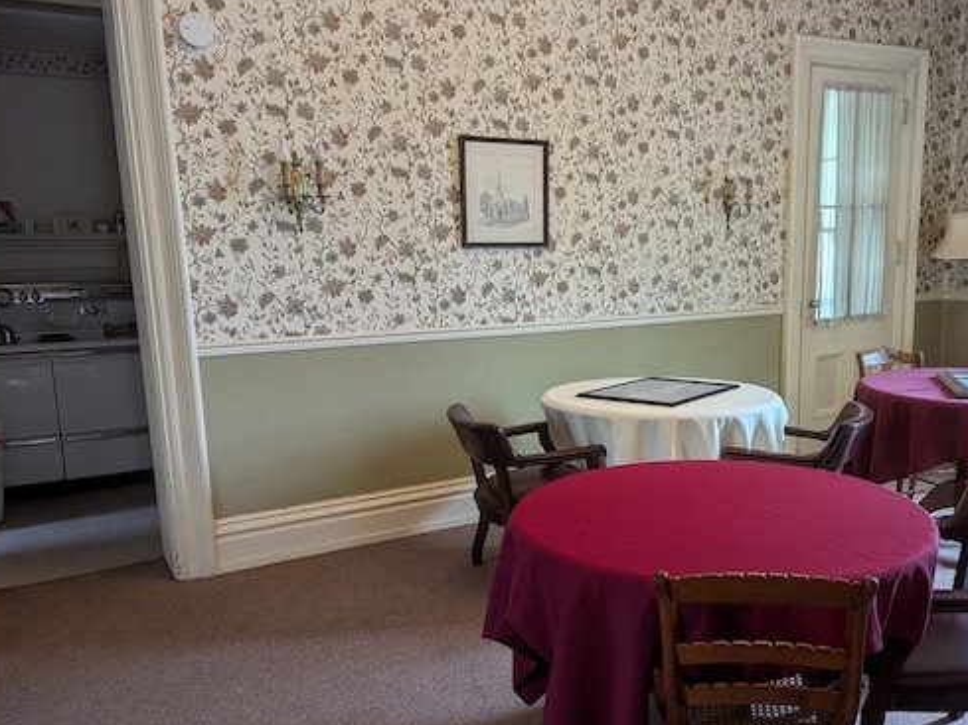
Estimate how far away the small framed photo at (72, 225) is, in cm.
544.1
